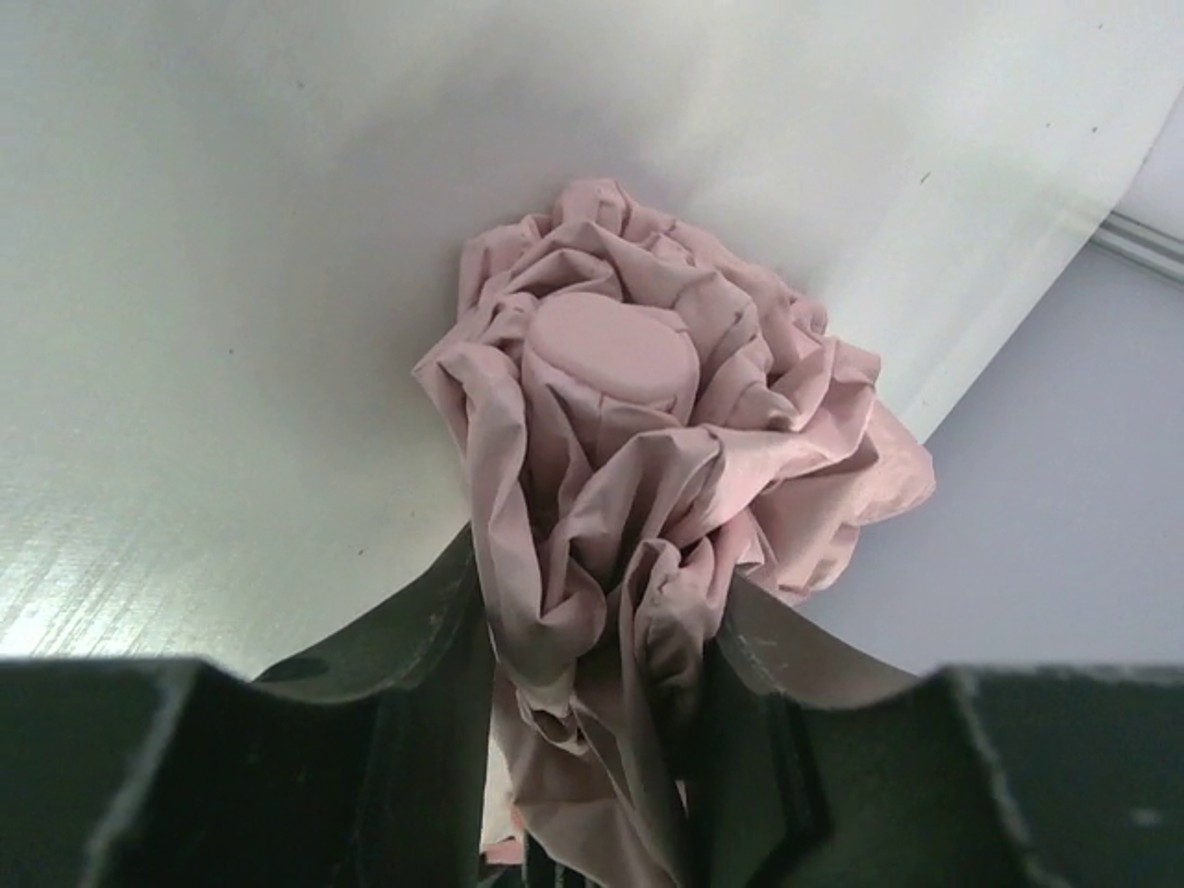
What's the physical length of the round pink top cap? Answer in cm. Digits only. -> 2.8
Can you measure the round pink top cap at (611, 361) to the crumpled fabric at (611, 537)? Answer in cm. Digits only. -> 2.8
